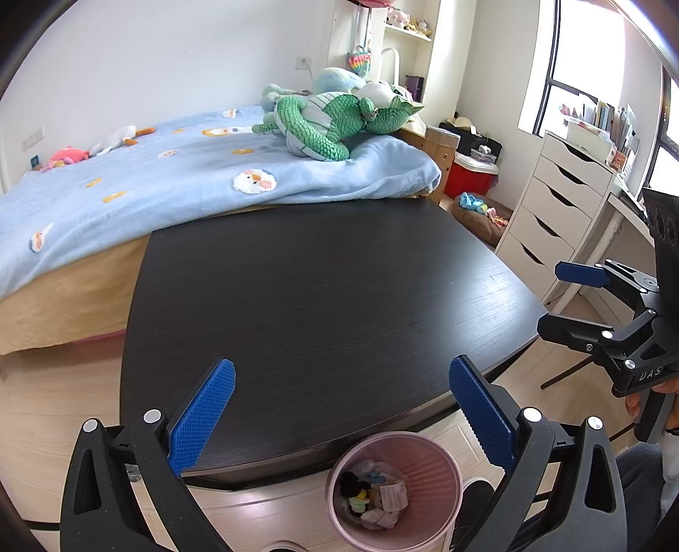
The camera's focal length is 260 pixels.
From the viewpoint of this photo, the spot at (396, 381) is 24 cm away.
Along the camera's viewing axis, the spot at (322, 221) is 43 cm out.
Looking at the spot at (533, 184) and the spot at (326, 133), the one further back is the spot at (533, 184).
